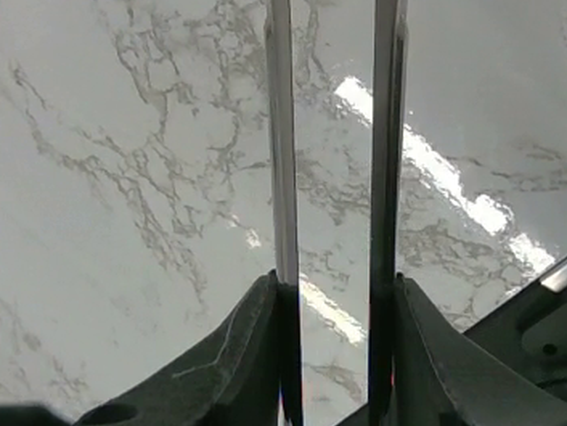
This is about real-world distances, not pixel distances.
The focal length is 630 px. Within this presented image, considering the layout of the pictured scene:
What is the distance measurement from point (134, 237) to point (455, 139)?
184mm

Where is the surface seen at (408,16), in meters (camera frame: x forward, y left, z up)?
(0.243, -0.050, 0.077)

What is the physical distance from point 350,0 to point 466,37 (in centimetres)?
4.9

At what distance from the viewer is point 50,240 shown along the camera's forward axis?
0.377 m

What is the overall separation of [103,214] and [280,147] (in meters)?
0.120

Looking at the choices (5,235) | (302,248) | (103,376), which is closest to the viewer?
(302,248)

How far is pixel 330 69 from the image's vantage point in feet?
0.877

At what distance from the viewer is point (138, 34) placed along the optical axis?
0.966ft

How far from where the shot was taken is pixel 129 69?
0.305 m

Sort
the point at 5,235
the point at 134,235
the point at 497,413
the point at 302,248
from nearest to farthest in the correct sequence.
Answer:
the point at 497,413 → the point at 302,248 → the point at 134,235 → the point at 5,235

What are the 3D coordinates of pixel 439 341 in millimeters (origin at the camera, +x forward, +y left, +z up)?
(100, -25, -21)

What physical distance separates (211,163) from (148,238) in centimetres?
6.5

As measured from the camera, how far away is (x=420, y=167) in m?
0.272

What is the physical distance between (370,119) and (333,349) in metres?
0.131

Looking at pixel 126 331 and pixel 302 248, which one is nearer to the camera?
pixel 302 248

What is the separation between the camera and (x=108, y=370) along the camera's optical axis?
1.348ft

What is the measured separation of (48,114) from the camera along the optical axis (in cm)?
33.5

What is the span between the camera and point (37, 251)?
385 mm

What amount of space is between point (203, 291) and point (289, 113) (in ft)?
0.399

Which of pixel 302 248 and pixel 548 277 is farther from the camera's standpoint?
pixel 302 248

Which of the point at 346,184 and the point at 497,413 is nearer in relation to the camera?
the point at 497,413

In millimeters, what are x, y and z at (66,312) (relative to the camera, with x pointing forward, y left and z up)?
(400, 132, -61)

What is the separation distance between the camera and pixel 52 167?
0.351 metres
